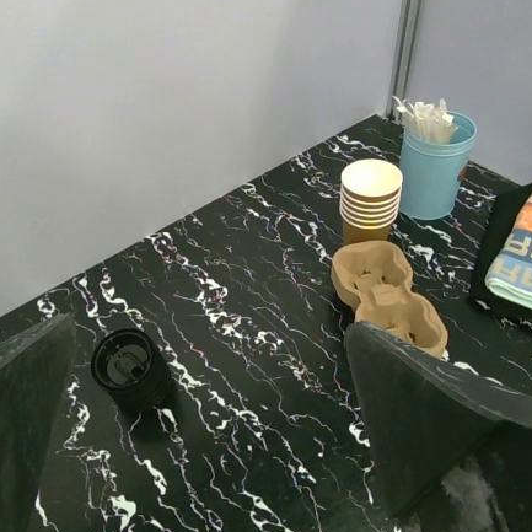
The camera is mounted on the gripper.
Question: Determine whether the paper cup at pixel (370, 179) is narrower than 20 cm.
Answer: yes

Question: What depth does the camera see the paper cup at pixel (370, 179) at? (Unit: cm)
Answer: 71.0 cm

